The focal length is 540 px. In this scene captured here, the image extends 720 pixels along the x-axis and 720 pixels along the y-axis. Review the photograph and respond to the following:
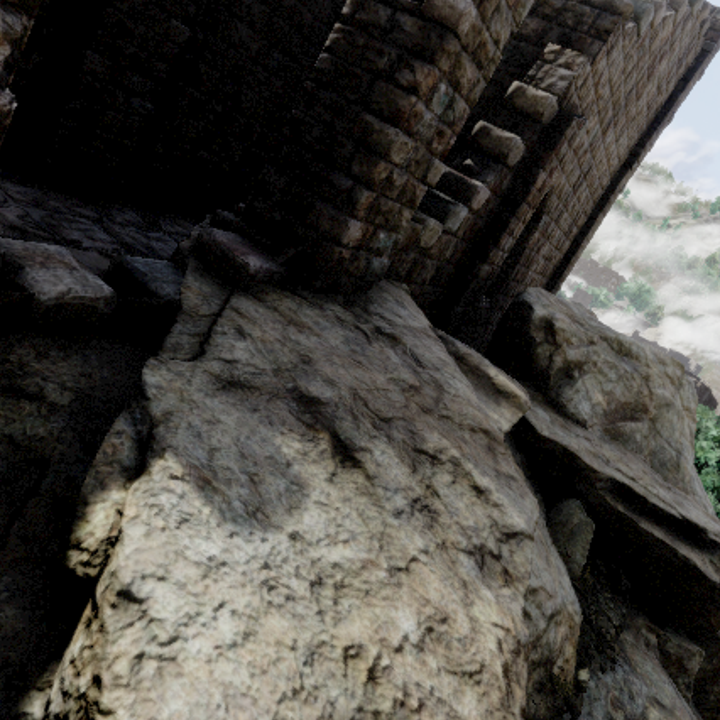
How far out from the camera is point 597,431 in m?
10.3

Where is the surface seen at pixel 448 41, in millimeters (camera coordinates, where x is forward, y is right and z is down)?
(4834, 852, -3050)

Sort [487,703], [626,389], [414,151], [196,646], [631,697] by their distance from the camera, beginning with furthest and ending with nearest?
[626,389] → [631,697] → [414,151] → [487,703] → [196,646]

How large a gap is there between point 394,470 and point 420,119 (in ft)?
11.6

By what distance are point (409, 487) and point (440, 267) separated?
20.0 ft

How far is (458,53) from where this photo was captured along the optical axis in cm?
508

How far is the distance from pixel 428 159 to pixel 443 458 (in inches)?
136

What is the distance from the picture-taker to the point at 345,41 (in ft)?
17.3

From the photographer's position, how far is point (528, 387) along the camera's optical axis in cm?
1013

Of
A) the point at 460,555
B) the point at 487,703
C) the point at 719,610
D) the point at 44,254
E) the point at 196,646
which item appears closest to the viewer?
the point at 196,646

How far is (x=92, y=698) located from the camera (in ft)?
6.02

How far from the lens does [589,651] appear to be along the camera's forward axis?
7.28m

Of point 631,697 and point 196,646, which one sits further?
point 631,697

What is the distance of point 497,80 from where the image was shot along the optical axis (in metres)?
10.0

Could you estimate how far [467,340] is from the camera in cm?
1425

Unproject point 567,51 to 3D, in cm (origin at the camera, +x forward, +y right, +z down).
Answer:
(896, 368, -548)

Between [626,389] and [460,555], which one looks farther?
[626,389]

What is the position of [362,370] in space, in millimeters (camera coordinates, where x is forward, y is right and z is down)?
(4663, 29, 68)

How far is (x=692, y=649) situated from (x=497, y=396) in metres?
5.61

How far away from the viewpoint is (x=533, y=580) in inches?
228

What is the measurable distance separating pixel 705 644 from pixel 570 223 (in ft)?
36.0

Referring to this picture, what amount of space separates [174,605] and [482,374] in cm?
573

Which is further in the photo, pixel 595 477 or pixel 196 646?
pixel 595 477
